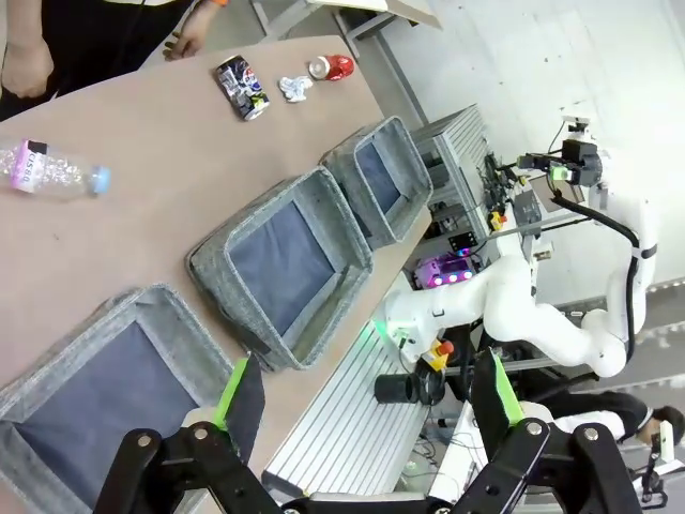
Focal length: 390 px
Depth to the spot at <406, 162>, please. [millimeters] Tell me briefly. 965 millimetres.
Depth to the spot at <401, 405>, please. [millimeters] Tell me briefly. 1069 millimetres.
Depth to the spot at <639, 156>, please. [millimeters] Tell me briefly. 2646 millimetres.
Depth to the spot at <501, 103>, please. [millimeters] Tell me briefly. 3160 millimetres.
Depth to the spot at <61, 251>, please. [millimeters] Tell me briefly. 366 millimetres.
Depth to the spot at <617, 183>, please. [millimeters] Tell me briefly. 667 millimetres.
